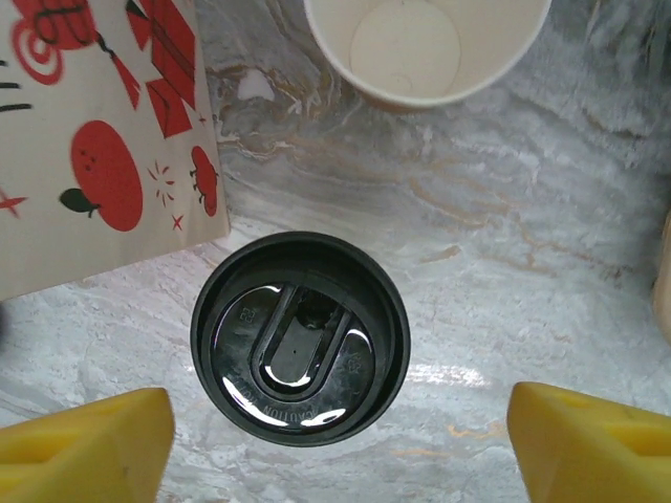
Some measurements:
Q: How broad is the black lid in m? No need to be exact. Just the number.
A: 0.09
